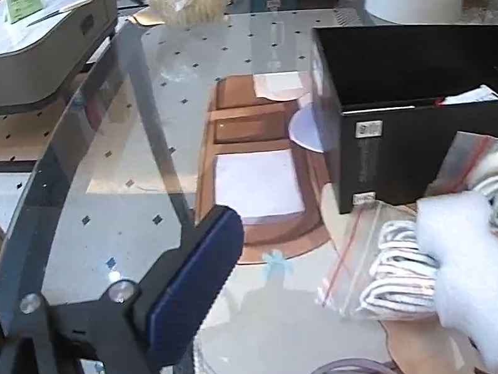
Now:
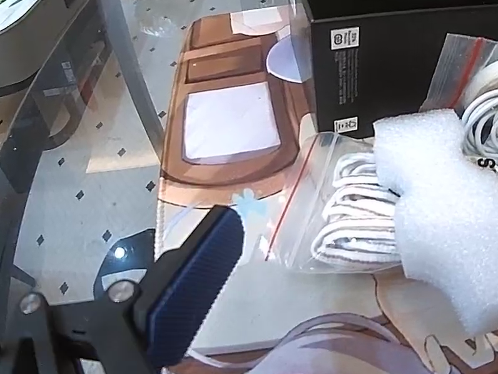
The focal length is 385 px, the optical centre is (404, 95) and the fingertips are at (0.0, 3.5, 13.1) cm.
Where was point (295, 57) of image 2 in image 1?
[316, 127]
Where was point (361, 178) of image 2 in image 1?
[403, 243]
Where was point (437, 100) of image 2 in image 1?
[446, 181]
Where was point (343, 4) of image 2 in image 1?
[362, 80]
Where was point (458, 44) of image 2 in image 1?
[466, 139]
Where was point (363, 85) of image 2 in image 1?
[382, 167]
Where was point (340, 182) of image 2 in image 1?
[384, 245]
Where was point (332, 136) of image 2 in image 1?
[376, 206]
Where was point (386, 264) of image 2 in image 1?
[422, 314]
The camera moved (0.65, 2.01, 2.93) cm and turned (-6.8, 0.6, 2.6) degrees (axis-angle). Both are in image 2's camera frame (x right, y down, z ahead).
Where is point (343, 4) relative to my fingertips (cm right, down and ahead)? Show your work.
In image 1: (362, 80)
Lens distortion: too large to triangulate
Depth ≈ 27.3 cm
Right of the camera ≈ -4.5 cm
Down from the camera ≈ -6.6 cm
Offset = (right, down, depth) - fingertips = (-4.5, -6.6, 27.3) - (0.0, 3.5, 13.1) = (-4.5, -10.1, 14.2) cm
Between the fingers? no
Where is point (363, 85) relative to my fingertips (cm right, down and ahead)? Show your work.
In image 1: (382, 167)
Lens distortion: small
Corrected for the turn = (382, 167) rotated by (6.8, -0.6, -2.6) degrees = (381, 122)
Shift in y = 122 - 85 = 37 px
Pixels from centre = 122 - 95 = 27 px
Depth = (focal length * move down - pixels from centre * move ahead) / shift = (385 * 2.01 - 27 * 2.93) / 37 = (773.85 - 79.11) / 37 = 694.74 / 37 = 18.8 cm
Right of the camera = (x - centre x) * depth / focal length = (363 - 404) * 18.8 / 385 = -2.0 cm
Down from the camera = (y - centre y) * depth / focal length = (85 - 95) * 18.8 / 385 = -0.5 cm
Offset = (right, down, depth) - fingertips = (-2.0, -0.5, 18.8) - (0.0, 3.5, 13.1) = (-2.0, -4.0, 5.7) cm
Between the fingers? no
